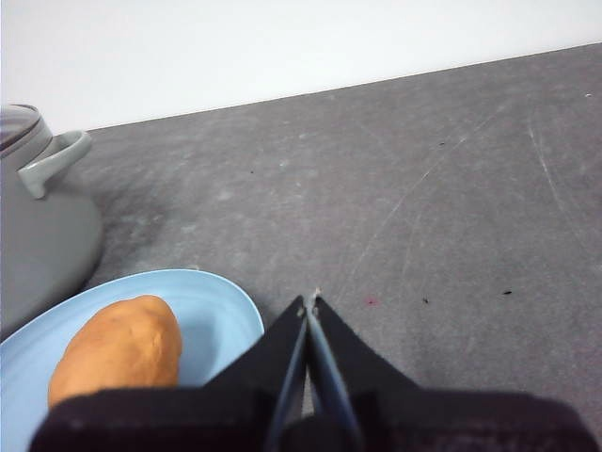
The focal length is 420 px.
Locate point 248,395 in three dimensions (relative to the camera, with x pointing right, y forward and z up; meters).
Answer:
(-0.008, 0.056, -0.023)

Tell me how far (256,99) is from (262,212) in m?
0.38

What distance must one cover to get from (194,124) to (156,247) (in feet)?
1.15

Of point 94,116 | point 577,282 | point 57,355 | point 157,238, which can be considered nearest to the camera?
point 577,282

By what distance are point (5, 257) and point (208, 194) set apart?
0.727 feet

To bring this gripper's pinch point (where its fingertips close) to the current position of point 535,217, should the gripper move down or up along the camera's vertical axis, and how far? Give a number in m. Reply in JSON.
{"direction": "up", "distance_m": 0.032}

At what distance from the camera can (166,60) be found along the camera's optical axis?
710mm

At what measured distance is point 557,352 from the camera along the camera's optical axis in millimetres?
237

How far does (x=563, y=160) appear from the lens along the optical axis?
397 mm

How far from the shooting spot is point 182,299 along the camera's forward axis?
32.6cm

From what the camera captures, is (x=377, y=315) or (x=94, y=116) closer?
(x=377, y=315)

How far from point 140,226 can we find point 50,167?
15.3 cm

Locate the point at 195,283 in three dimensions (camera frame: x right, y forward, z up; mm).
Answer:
(-87, 324, -45)

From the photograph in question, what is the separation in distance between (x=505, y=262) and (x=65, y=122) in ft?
2.59

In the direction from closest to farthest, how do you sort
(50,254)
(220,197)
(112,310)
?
(112,310)
(50,254)
(220,197)

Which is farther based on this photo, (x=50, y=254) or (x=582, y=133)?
(x=582, y=133)

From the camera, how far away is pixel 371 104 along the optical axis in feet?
2.06

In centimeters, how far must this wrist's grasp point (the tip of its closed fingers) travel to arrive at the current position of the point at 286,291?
19.2

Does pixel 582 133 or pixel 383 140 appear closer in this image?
pixel 582 133

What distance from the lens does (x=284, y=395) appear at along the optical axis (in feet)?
0.28

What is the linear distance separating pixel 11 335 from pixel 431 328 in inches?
11.23

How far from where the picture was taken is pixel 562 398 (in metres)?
0.21

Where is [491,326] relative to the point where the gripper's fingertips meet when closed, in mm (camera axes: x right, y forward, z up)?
(112, 126, -36)

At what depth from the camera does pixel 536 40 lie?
2.169 ft

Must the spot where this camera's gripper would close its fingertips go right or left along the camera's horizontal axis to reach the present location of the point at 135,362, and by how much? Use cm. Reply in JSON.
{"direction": "left", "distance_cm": 9.0}

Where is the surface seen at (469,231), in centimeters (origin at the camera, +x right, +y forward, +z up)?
(12.8, 33.9, -0.5)

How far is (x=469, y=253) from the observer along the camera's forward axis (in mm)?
316
